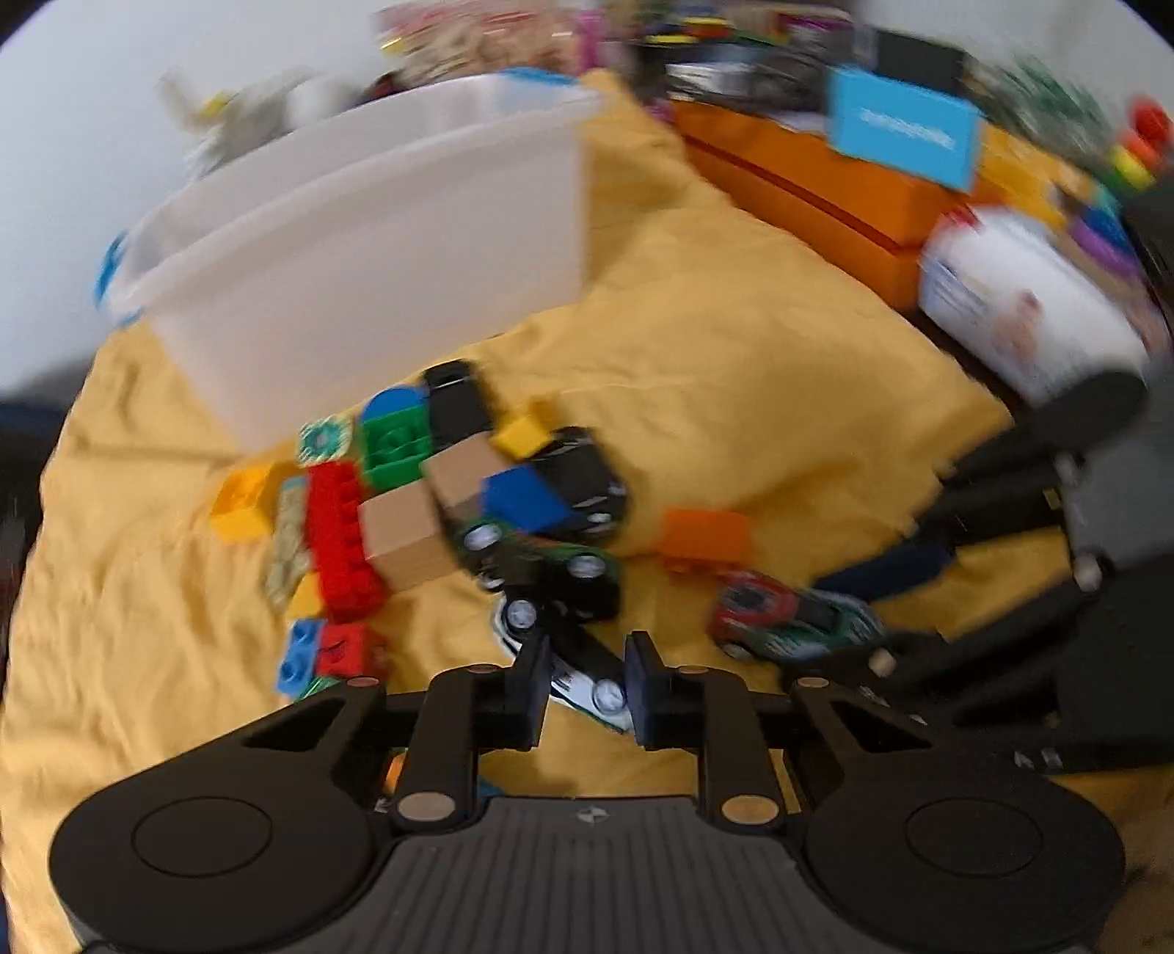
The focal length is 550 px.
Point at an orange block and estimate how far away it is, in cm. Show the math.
Location: (698, 541)
Edge pixels: (661, 540), (750, 540)
Apparent size = 750 - 661 = 89 px
Real size ≈ 3.3 cm
Distance from the camera = focal length * real size / apparent size = 550 * 3.3 / 89 = 20.4 cm
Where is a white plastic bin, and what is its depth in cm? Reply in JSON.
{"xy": [393, 233], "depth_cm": 22.3}
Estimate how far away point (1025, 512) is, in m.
0.122
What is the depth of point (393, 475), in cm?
22.8
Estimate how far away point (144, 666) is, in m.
0.192
